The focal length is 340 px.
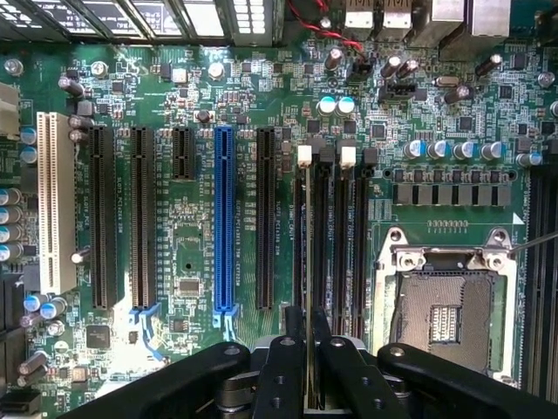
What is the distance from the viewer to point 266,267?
0.175m

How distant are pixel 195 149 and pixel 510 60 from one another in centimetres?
16.8

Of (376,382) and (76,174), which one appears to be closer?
(376,382)

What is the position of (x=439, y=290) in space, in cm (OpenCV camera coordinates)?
(8.4, 4.0, 17.9)

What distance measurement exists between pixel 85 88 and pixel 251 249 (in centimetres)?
11.6

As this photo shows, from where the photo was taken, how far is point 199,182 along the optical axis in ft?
0.574

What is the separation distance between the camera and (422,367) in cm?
9.3

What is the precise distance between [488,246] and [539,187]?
0.129 feet

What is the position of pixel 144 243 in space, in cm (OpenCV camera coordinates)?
(-6.6, 1.5, 16.9)

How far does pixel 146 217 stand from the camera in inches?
6.74

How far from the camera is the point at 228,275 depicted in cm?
16.9

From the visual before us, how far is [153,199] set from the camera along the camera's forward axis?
172mm

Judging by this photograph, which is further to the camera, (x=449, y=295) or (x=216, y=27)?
(x=449, y=295)

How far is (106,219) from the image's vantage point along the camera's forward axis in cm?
16.8

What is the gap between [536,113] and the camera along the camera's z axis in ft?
0.580

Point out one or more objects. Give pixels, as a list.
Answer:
- ram (309, 289)

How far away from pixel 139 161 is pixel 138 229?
0.111 ft

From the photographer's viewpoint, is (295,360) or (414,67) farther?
(414,67)
